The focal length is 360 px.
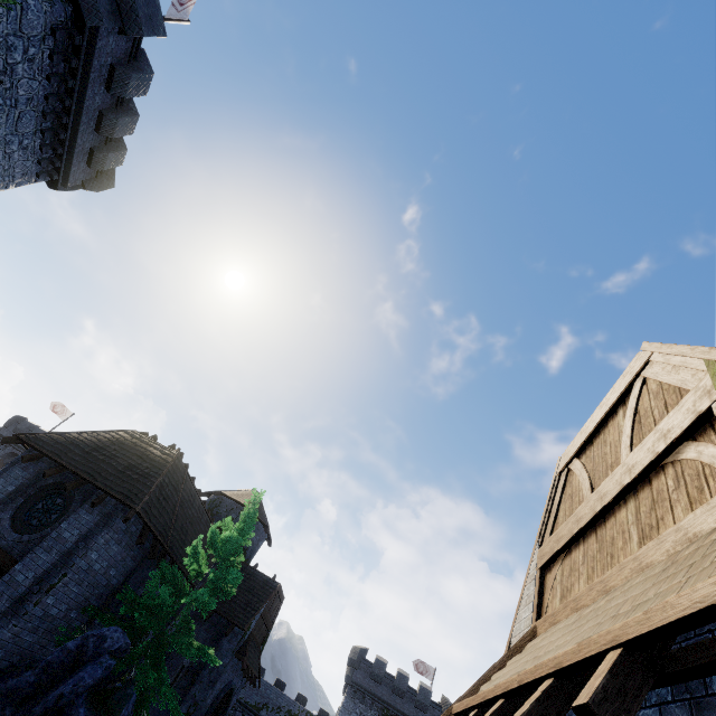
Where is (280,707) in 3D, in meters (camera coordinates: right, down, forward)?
(-8.33, 37.45, 38.34)

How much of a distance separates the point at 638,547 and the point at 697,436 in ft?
4.45

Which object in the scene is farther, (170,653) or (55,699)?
(170,653)

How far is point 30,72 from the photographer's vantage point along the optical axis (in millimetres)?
13734

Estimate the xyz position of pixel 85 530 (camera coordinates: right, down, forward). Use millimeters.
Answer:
(-9595, 6088, 12609)

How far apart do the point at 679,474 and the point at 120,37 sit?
2194cm

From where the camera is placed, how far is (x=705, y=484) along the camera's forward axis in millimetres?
3277

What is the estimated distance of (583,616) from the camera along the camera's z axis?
3918 mm

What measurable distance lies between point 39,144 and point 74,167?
2.11 m

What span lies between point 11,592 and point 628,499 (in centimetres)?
1657

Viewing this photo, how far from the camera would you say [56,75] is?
14.4 metres

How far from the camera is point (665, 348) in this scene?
180 inches

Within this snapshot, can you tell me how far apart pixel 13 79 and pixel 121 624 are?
2067 cm

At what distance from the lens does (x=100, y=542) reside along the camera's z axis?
1261cm

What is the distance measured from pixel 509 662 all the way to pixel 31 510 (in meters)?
16.9

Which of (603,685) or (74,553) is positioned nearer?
(603,685)

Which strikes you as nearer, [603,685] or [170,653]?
[603,685]

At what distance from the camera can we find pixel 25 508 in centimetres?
1350

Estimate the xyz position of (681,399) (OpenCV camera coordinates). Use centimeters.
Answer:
(351, 45, 388)

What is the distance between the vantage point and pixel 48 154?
58.4ft

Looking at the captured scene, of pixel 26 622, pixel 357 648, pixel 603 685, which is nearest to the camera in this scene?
pixel 603 685

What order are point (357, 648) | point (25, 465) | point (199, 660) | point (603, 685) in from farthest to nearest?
point (357, 648), point (199, 660), point (25, 465), point (603, 685)

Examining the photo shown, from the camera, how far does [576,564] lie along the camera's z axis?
5.14 m
